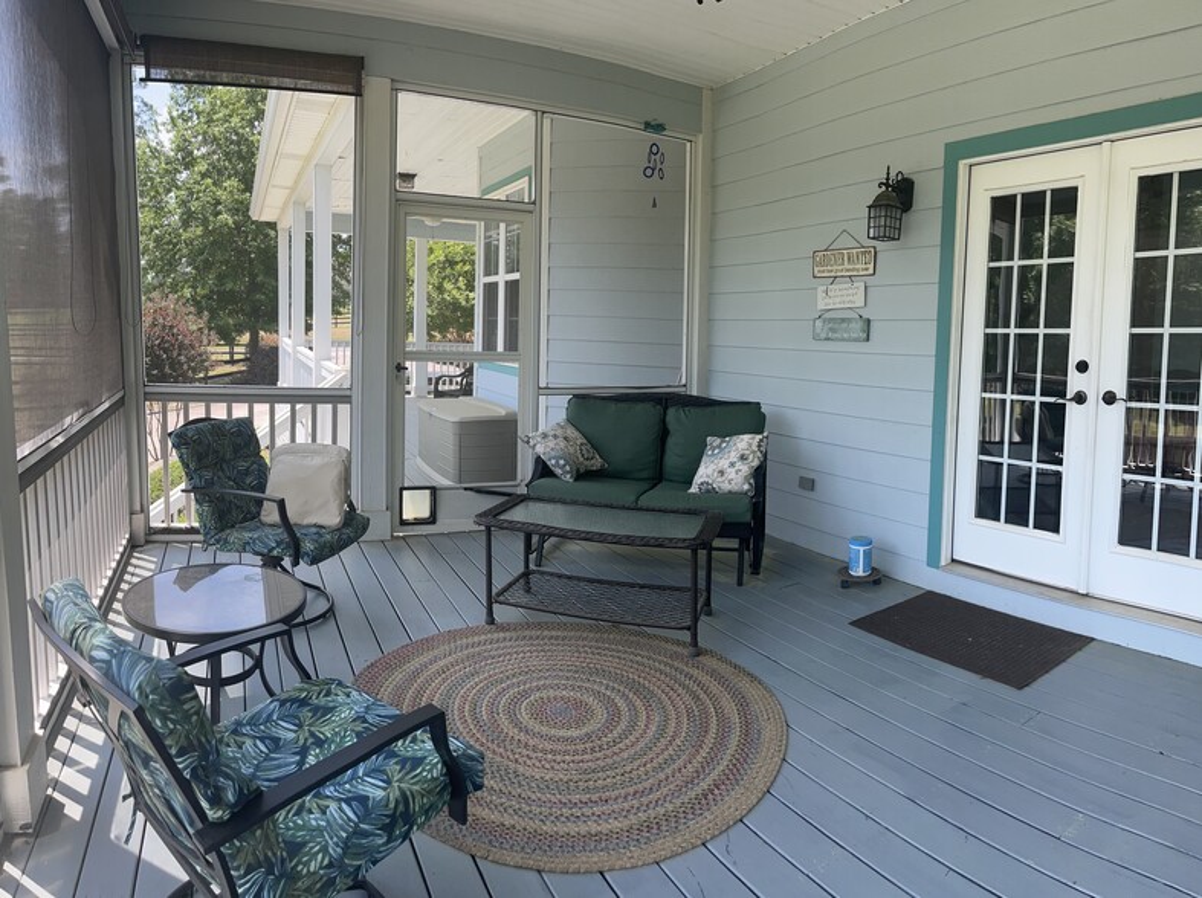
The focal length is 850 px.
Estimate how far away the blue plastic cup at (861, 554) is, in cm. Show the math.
Opposite edges: (860, 536), (860, 577)
Physical span ≈ 21.0 cm
Apparent span = 577 - 536 = 41 px
Depth = focal length × physical span / apparent span = 850 × 21.0 / 41 = 435.4 cm
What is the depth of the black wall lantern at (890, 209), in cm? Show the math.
Opposite edges: (903, 172), (876, 241)
Physical span ≈ 38.1 cm
Apparent span = √((903 - 876)² + (241 - 172)²) = 74 px
Depth = focal length × physical span / apparent span = 850 × 38.1 / 74 = 437.6 cm
